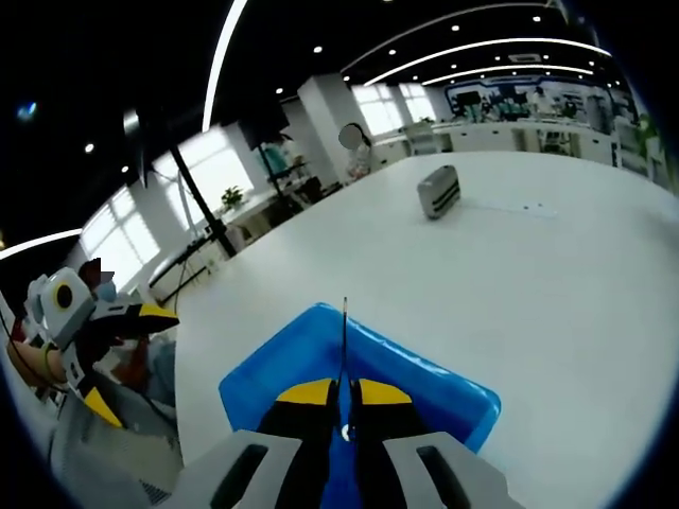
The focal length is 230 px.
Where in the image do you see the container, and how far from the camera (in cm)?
(266, 387), 17.2 cm

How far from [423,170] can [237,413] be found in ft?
2.574

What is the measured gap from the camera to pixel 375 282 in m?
0.277

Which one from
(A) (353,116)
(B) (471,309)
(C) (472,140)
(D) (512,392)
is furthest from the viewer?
(A) (353,116)

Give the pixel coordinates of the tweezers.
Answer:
(344, 336)

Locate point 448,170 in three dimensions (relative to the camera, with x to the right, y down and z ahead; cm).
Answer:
(19.2, -18.3, 34.5)

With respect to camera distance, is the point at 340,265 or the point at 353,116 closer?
the point at 340,265

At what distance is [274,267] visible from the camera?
1.451 ft

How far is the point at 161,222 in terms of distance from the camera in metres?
2.948

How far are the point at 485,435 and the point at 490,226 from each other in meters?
0.295

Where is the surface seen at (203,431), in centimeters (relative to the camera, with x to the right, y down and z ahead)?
(-15.3, 17.6, 16.4)

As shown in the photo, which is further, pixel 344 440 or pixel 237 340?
pixel 237 340

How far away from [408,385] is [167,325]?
0.715ft

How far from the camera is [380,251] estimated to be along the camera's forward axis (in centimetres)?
33.4

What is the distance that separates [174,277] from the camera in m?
3.190

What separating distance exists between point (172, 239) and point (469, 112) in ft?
20.384

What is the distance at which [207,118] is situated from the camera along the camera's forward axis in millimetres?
2426

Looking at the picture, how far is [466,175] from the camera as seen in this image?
1.597 feet

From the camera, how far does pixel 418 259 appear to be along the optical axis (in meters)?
0.282
